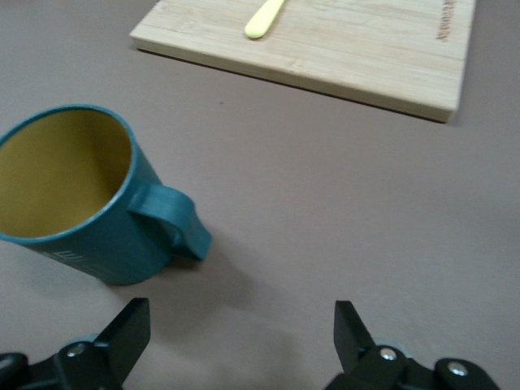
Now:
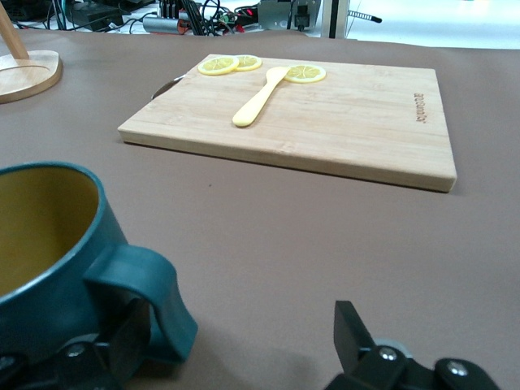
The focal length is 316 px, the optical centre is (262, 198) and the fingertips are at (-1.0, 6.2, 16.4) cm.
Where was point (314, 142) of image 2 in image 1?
[324, 61]
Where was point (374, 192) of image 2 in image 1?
[377, 119]
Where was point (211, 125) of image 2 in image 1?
[223, 35]
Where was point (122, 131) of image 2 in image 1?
[134, 38]
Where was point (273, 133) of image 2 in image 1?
[284, 48]
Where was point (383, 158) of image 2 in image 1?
[389, 84]
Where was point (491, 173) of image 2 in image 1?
[495, 104]
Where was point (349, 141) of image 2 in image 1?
[360, 62]
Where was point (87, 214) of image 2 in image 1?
[121, 155]
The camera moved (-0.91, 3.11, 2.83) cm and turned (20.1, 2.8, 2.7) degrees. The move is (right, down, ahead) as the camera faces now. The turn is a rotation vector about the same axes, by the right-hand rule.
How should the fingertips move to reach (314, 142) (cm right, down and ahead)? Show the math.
Same point in image 1: (324, 61)
Lens distortion: small
With the camera's turn undone = (324, 61) rotated by (-20.1, -2.8, -2.7) degrees = (300, 178)
Parallax in y = 178 − 142 = 36 px
Pixels from centre = 178 − 198 = -20 px
Depth = (focal length × move down − pixels from centre × move ahead) / parallax = (316 × 3.11 − (-20) × 2.83) / 36 = (982.76 − (-56.6)) / 36 = 1039.36 / 36 = 28.9 cm
Right of the camera = (x − centre x) × depth / focal length = (314 − 262) × 28.9 / 316 = 4.8 cm
Down from the camera = (y − centre y) × depth / focal length = (142 − 198) × 28.9 / 316 = -5.1 cm
Offset = (right, down, depth) − fingertips = (4.8, -5.1, 28.9) − (-1.0, 6.2, 16.4) = (5.8, -11.3, 12.5) cm
Between the fingers? no
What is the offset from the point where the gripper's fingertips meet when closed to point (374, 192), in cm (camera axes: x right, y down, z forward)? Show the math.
Same point in image 1: (377, 119)
Lens distortion: small
With the camera's turn undone = (377, 119) rotated by (-20.1, -2.8, -2.7) degrees = (356, 227)
Parallax in y = 227 − 192 = 35 px
Pixels from centre = 227 − 198 = 29 px
Depth = (focal length × move down − pixels from centre × move ahead) / parallax = (316 × 3.11 − 29 × 2.83) / 35 = (982.76 − 82.07) / 35 = 900.69 / 35 = 25.7 cm
Right of the camera = (x − centre x) × depth / focal length = (374 − 262) × 25.7 / 316 = 9.1 cm
Down from the camera = (y − centre y) × depth / focal length = (192 − 198) × 25.7 / 316 = -0.5 cm
Offset = (right, down, depth) − fingertips = (9.1, -0.5, 25.7) − (-1.0, 6.2, 16.4) = (10.1, -6.7, 9.3) cm
Between the fingers? no
